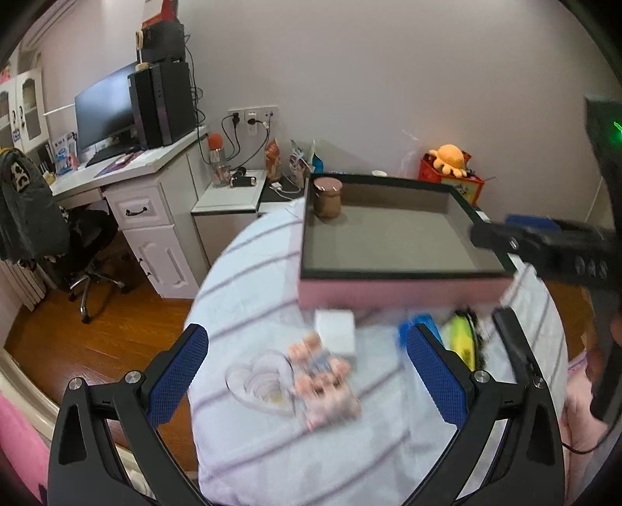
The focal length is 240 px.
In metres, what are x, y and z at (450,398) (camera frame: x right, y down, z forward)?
(0.052, 0.051, 0.063)

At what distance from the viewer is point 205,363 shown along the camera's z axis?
20.7 cm

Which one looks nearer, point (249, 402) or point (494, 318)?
point (249, 402)

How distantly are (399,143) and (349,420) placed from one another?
4.113ft

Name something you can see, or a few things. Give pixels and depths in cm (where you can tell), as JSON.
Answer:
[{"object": "pink lid", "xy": [328, 185], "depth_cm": 36.4}, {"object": "striped round table", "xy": [249, 249], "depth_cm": 33.2}, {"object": "white box", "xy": [336, 331], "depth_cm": 22.0}, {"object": "white desk", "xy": [148, 183], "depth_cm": 67.7}, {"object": "swivel chair", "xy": [84, 241]}, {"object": "clear heart-shaped dish", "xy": [261, 383]}]

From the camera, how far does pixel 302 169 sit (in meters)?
1.074

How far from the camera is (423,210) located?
1.342ft

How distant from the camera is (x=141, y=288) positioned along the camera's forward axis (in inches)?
45.53

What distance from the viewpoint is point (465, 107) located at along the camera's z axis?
35.28 inches

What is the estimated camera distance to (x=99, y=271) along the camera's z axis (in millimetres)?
1077

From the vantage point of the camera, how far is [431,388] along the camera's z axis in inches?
3.03

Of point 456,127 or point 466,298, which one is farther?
point 456,127

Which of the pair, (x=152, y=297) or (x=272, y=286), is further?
(x=152, y=297)

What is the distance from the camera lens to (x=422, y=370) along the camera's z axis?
8.7 cm

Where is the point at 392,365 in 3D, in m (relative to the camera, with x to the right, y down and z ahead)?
(0.086, 0.107, 0.207)

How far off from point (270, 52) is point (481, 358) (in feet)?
4.136

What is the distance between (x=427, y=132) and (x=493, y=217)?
2.988 feet

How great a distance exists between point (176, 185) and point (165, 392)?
3.057 ft
